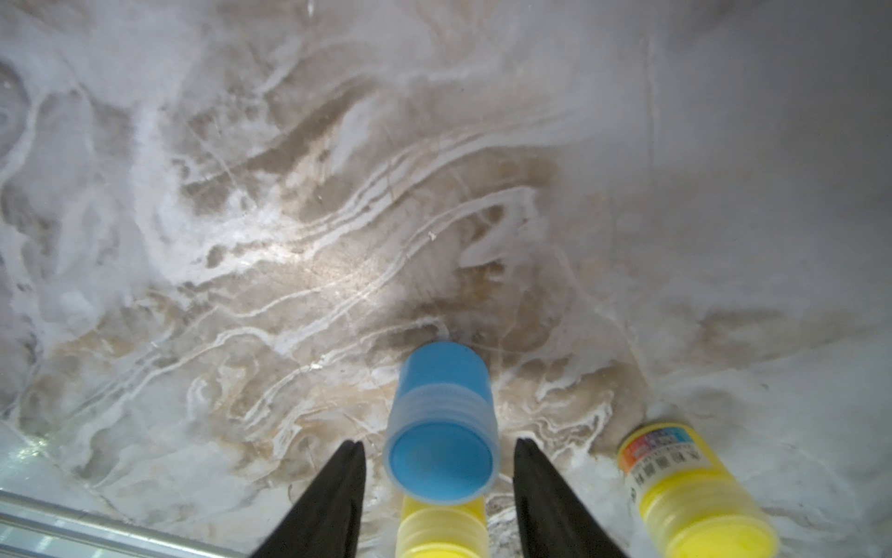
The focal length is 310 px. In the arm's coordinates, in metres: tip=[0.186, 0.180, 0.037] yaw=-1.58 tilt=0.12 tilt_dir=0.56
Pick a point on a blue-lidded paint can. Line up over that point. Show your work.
Blue-lidded paint can: pixel (441, 446)
Where the gripper would land: (441, 455)
Offset right in the picture ≈ 0.000 m
Offset up in the picture ≈ 0.010 m
Picture right, in the arm's axes = (cos(yaw), sin(yaw)) = (cos(-1.58), sin(-1.58)) = (-0.009, -1.000)
Picture up, in the arm's axes = (-sin(yaw), cos(yaw)) = (1.000, -0.009)
Move = offset right · picture right + offset up · picture up = 0.000 · (-0.009, -1.000) + 0.010 · (1.000, -0.009) = (0.010, 0.000) m
Goal = tip + move = (0.186, 0.180) + (0.010, 0.000) = (0.196, 0.180) m
Distance to move = √(0.010² + 0.000²) = 0.010 m
Lined up to begin with (within 0.02 m)? 0.010 < 0.02, so yes
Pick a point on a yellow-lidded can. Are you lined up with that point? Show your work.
Yellow-lidded can: pixel (704, 518)
Where the gripper would land: (441, 455)
Offset right in the picture ≈ 0.081 m
Offset up in the picture ≈ -0.017 m
Picture right, in the arm's axes = (cos(yaw), sin(yaw)) = (cos(-1.58), sin(-1.58)) = (-0.009, -1.000)
Picture up, in the arm's axes = (-sin(yaw), cos(yaw)) = (1.000, -0.009)
Move = offset right · picture right + offset up · picture up = 0.081 · (-0.009, -1.000) + (-0.017) · (1.000, -0.009) = (-0.018, -0.081) m
Goal = tip + move = (0.186, 0.180) + (-0.018, -0.081) = (0.168, 0.099) m
Distance to move = √((-0.018)² + (-0.081)²) = 0.083 m
Lined up (within 0.02 m)? 0.083 ≥ 0.02, so no
